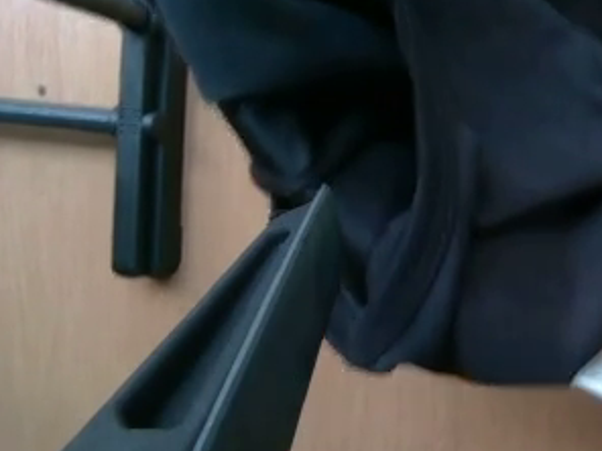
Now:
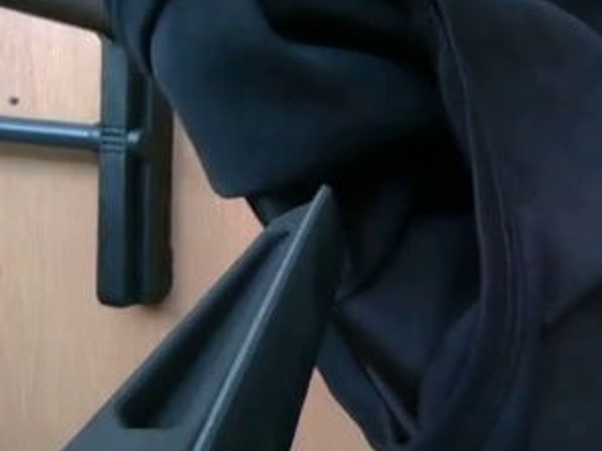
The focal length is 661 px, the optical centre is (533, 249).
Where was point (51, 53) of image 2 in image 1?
[77, 46]
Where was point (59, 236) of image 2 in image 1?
[79, 214]
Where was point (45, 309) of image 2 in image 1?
[64, 283]
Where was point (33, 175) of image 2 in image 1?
[57, 157]
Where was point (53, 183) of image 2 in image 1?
[76, 166]
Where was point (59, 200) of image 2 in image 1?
[81, 181]
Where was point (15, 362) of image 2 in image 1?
[35, 332]
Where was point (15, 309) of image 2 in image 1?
[36, 282]
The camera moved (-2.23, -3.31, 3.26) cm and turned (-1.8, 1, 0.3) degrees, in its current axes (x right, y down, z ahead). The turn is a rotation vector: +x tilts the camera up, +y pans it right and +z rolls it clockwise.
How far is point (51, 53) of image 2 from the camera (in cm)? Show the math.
In image 1: (77, 46)
Lens distortion: too large to triangulate
Depth ≈ 47.4 cm
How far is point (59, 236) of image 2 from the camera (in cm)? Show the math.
In image 1: (79, 214)
Lens distortion: too large to triangulate
Depth ≈ 49.2 cm
